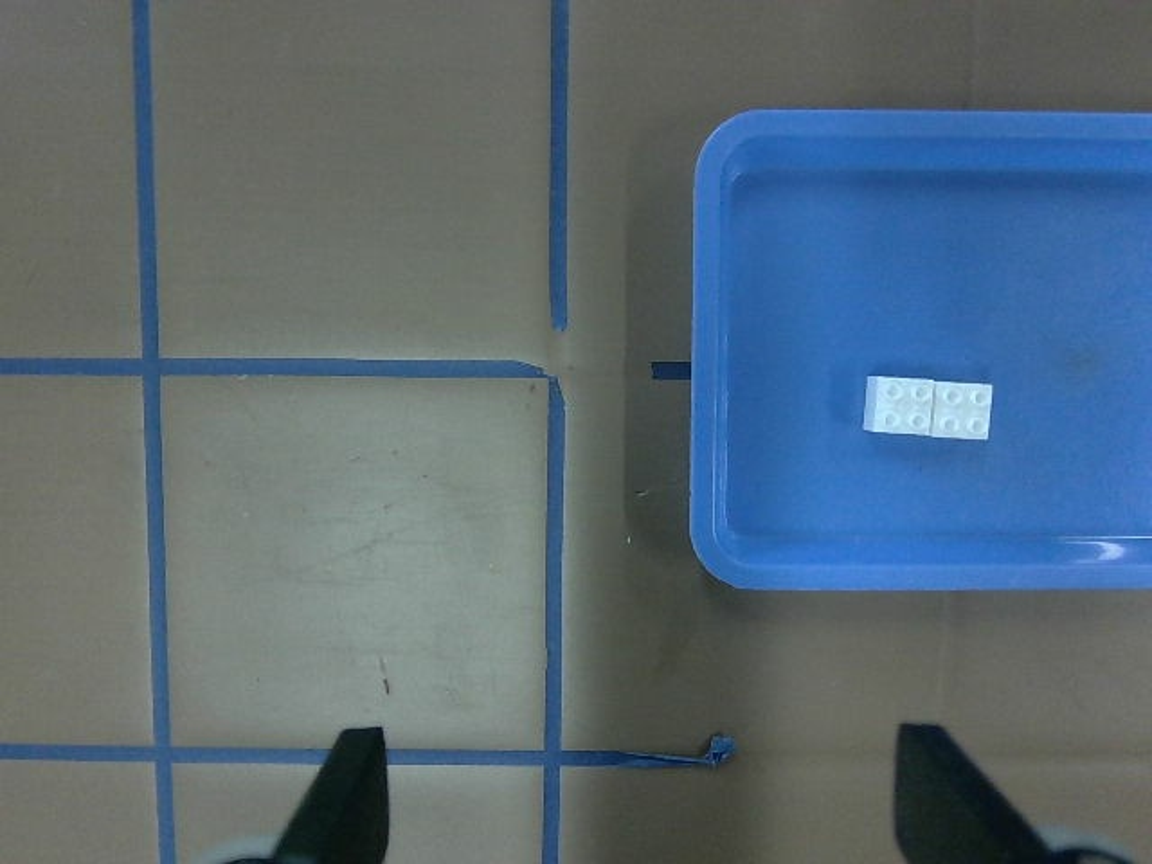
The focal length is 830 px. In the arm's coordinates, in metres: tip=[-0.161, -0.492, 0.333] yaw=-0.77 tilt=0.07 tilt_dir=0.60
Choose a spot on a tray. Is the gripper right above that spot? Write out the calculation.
Tray: at (906, 243)
Where the gripper would land: (598, 504)
Offset right in the picture ≈ 0.183 m
Offset up in the picture ≈ 0.151 m
Picture right, in the arm's axes = (cos(yaw), sin(yaw)) = (cos(-0.77), sin(-0.77)) = (0.718, -0.696)
Picture up, in the arm's axes = (-sin(yaw), cos(yaw)) = (0.696, 0.718)
Move = offset right · picture right + offset up · picture up = 0.183 · (0.718, -0.696) + 0.151 · (0.696, 0.718) = (0.236, -0.019) m
Goal = tip + move = (-0.161, -0.492) + (0.236, -0.019) = (0.075, -0.511) m
Length of the move = √(0.236² + (-0.019)²) = 0.237 m
Lined up (within 0.02 m)? 0.237 ≥ 0.02, so no
